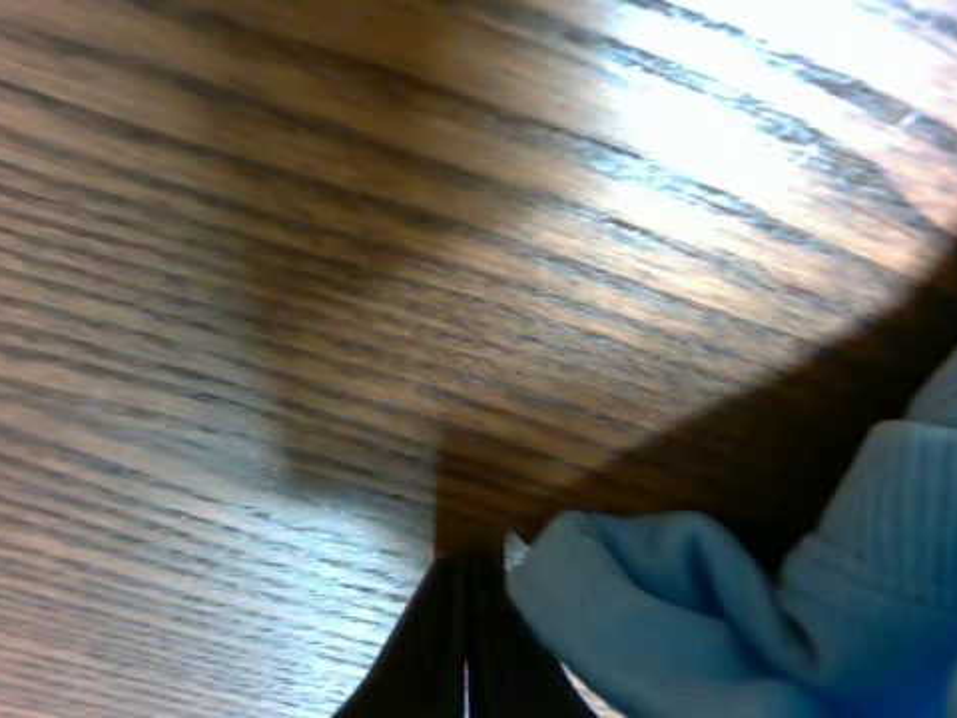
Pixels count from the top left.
### Say how far the tool tip is from the blue fabric seen at (x=928, y=615).
[A] 29 millimeters [B] 120 millimeters [C] 59 millimeters [D] 243 millimeters
[C] 59 millimeters

